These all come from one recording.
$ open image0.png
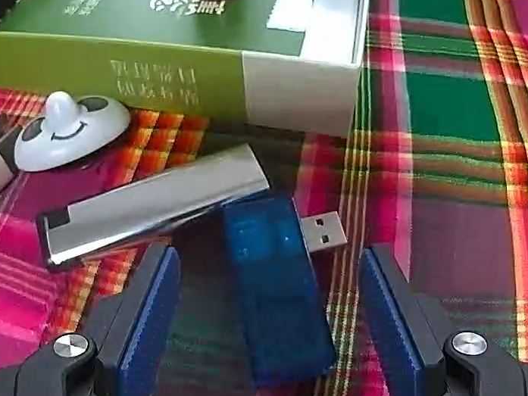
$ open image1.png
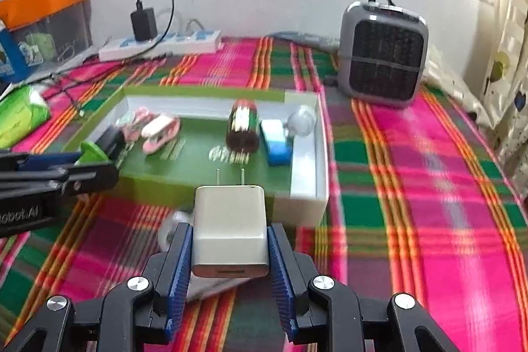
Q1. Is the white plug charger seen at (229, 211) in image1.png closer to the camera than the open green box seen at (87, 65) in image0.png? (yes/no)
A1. yes

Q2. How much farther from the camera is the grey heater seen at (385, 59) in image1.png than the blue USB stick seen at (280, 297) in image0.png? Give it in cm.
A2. 16.1 centimeters

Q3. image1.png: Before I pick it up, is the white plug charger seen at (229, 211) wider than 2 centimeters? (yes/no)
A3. yes

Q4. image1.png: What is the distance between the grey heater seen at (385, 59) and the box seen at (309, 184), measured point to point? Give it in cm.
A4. about 19.5 centimeters

